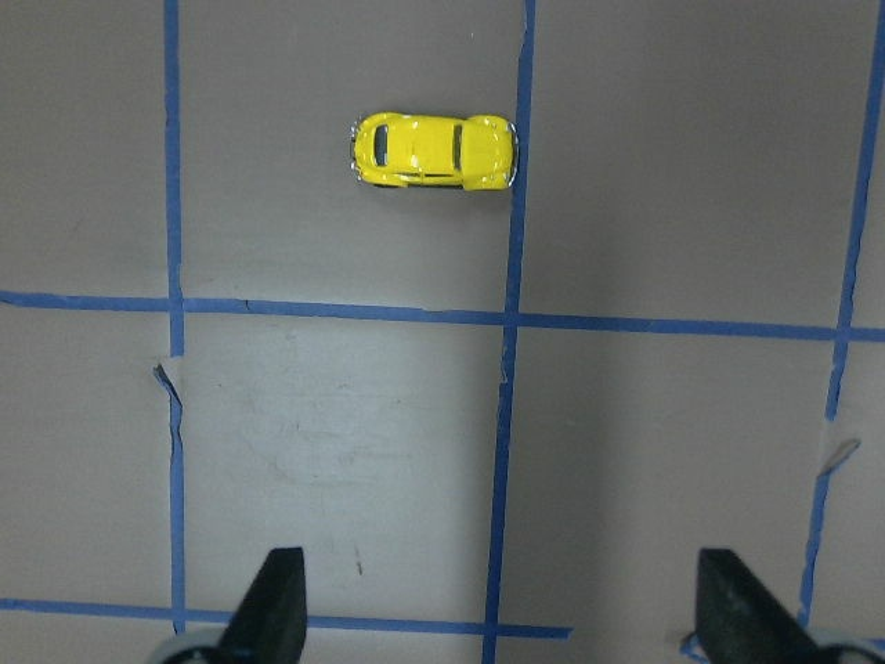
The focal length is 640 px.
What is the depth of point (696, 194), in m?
0.46
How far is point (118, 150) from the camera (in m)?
0.45
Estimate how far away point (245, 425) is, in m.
0.47
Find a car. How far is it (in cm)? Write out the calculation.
Pixel: (397, 148)
Endpoints: (351, 149), (516, 152)
Size in the image = √((516 - 351)² + (152 - 149)²) = 165 px
True size ≈ 11.1 cm
Distance = focal length × true size / size in the image = 640 × 11.1 / 165 = 43.1 cm
